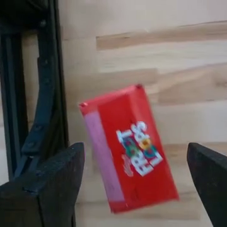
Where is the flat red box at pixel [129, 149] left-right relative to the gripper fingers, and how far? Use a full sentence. Lining my fingers up with the flat red box at pixel [129, 149] takes a sideways move of 0.2 cm left.
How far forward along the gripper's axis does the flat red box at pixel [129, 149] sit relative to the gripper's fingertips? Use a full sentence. Along where the gripper points, the separation between its tips and the flat red box at pixel [129, 149] is 3.7 cm.
